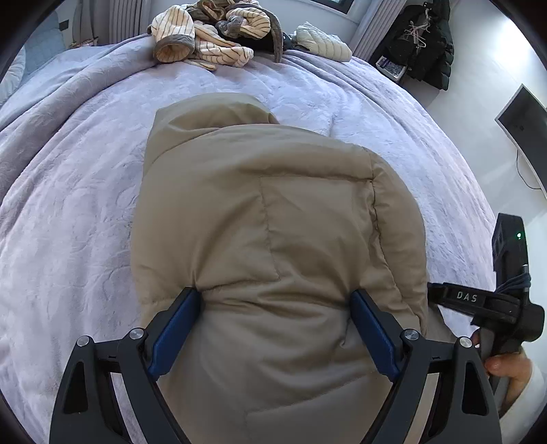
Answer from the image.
Which one is farther, camera-wise: pixel (189, 286) or pixel (155, 332)?
Pixel (189, 286)
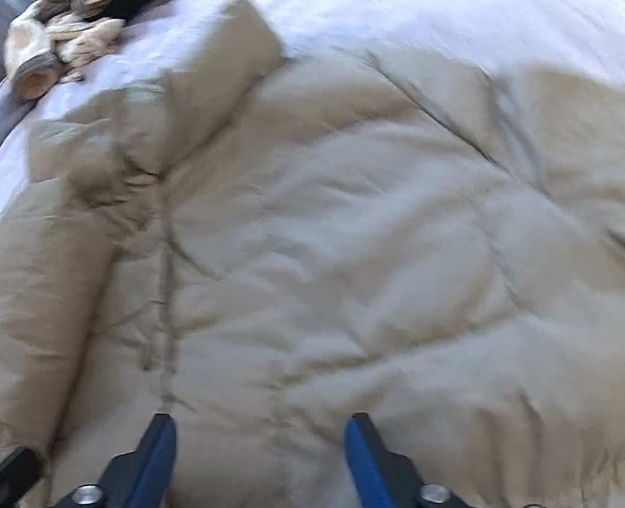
Which one is farther, camera-wise: pixel (180, 442) or pixel (246, 315)?
Pixel (246, 315)
